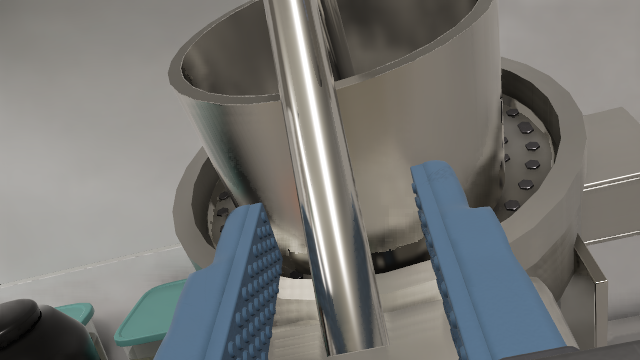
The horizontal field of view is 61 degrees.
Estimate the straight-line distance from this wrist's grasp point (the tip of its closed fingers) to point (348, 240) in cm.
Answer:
2.0

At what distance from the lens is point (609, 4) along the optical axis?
621 millimetres

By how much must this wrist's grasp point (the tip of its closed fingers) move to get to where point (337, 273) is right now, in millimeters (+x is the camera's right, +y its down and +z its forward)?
(-2, 13, -22)

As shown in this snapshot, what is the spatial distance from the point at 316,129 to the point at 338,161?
0.010 metres

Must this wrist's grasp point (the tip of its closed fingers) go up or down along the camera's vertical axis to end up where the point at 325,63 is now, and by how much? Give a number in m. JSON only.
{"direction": "up", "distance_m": 0.042}

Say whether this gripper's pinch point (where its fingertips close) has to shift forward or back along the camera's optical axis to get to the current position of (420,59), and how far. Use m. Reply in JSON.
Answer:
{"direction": "forward", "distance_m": 0.085}

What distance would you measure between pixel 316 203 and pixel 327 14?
193 mm

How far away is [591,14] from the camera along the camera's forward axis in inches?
24.64

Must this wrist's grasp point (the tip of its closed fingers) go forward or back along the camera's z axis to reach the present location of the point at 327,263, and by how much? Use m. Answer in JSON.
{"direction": "back", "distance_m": 0.021}

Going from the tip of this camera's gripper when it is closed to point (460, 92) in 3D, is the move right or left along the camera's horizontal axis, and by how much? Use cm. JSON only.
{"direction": "right", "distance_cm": 6.1}

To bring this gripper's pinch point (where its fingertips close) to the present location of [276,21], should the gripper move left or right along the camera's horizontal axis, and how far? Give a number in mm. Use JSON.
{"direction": "left", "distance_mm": 19}

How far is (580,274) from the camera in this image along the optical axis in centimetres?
35.9

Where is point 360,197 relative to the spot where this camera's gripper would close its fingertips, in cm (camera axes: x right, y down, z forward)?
(1.4, -0.1, 11.9)

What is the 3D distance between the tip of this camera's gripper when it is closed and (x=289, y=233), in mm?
152

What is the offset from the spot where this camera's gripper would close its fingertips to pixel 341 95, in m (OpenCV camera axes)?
(0.003, -0.046, 0.084)

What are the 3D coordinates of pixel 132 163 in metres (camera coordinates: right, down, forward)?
(-0.247, -0.022, 0.717)

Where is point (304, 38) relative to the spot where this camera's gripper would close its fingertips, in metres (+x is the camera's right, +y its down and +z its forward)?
(-0.011, -0.049, -0.001)

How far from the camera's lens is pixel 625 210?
458 millimetres

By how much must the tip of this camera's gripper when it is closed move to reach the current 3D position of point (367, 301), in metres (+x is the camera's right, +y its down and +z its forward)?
(0.005, 0.019, -0.023)
